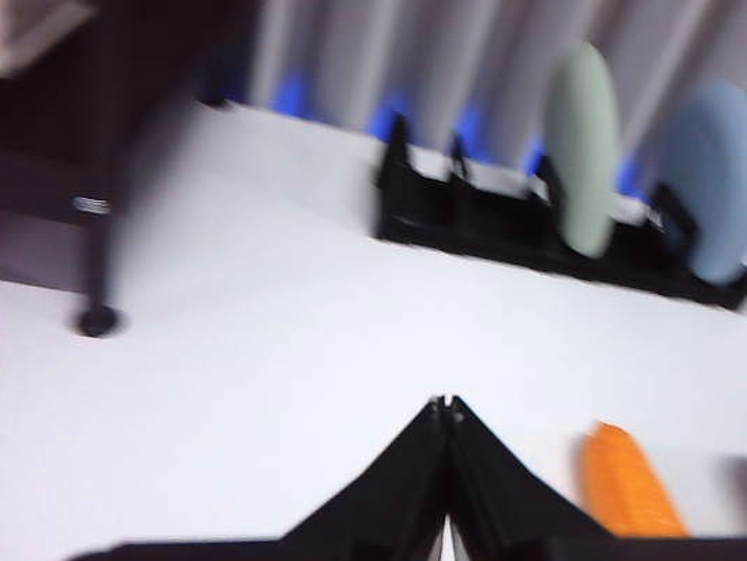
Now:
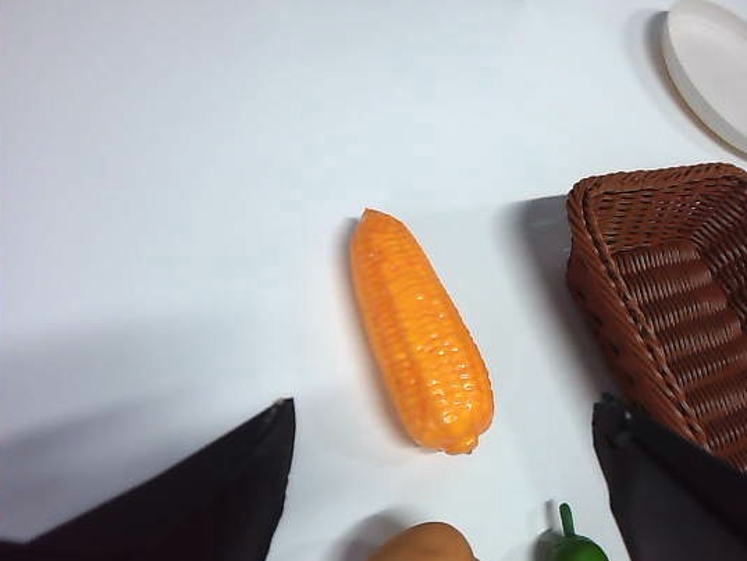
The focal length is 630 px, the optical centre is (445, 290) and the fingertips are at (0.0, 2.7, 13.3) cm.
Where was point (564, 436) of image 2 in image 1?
out of view
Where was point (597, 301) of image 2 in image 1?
out of view
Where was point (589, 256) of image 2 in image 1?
out of view
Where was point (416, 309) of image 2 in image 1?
[640, 492]
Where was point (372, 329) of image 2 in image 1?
[599, 502]
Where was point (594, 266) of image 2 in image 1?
out of view
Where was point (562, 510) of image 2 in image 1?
out of view
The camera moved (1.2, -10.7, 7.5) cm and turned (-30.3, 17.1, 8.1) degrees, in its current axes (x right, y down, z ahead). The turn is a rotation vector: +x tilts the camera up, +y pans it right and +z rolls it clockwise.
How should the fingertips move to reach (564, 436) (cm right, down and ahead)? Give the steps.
Same point in image 1: out of view, so can't triangulate
Depth ≈ 37.1 cm
Right of the camera = (x - centre x) · depth / focal length = (564 - 445) · 37.1 / 630 = 7.0 cm
Down from the camera = (y - centre y) · depth / focal length = (436 - 290) · 37.1 / 630 = 8.6 cm
From the fingertips = (right, down, depth) - fingertips = (7.0, 8.6, 37.1) - (0.0, 2.7, 13.3) = (7.0, 5.9, 23.8) cm
Is that point where the fingertips would close? no
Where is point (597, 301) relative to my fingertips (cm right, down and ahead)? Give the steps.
Same point in image 1: out of view, so can't triangulate
Depth ≈ 36.9 cm
Right of the camera = (x - centre x) · depth / focal length = (597 - 445) · 36.9 / 630 = 8.9 cm
Down from the camera = (y - centre y) · depth / focal length = (301 - 290) · 36.9 / 630 = 0.6 cm
From the fingertips = (right, down, depth) - fingertips = (8.9, 0.6, 36.9) - (0.0, 2.7, 13.3) = (8.9, -2.1, 23.6) cm
Is that point where the fingertips would close? no
